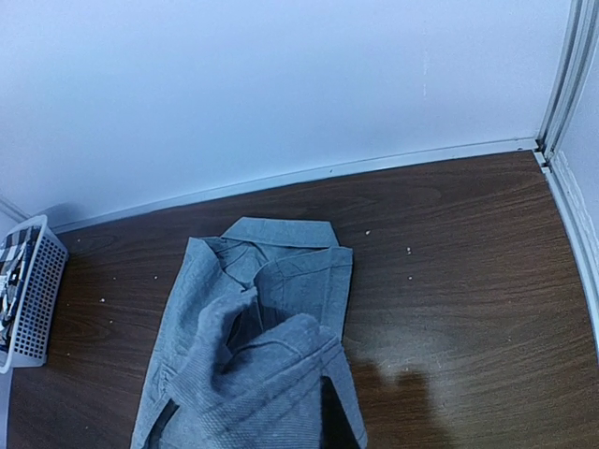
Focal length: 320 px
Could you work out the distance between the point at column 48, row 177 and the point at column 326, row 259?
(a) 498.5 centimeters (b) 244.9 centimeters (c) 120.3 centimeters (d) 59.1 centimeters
(d) 59.1 centimeters
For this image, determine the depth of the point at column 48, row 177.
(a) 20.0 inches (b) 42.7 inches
(a) 20.0 inches
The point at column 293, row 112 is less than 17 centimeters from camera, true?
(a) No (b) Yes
(a) No
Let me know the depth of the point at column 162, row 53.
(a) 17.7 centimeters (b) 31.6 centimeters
(b) 31.6 centimeters
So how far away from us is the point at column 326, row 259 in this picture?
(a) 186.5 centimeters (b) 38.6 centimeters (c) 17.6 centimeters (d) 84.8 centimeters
(b) 38.6 centimeters
